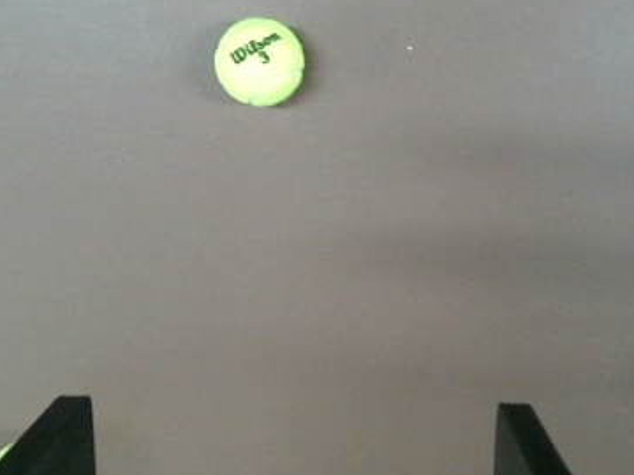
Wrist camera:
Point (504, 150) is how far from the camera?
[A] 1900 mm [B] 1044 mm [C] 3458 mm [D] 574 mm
D
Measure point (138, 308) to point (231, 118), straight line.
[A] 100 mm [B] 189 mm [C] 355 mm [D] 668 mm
B
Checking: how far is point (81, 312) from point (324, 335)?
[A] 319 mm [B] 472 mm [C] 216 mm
C
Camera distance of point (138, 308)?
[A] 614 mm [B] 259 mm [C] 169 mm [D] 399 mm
A
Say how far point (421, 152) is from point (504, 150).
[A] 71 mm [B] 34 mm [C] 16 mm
A
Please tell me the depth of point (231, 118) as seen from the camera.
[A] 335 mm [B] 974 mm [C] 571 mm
C
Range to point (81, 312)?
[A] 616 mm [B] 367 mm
A
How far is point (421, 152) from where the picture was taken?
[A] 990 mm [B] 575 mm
B
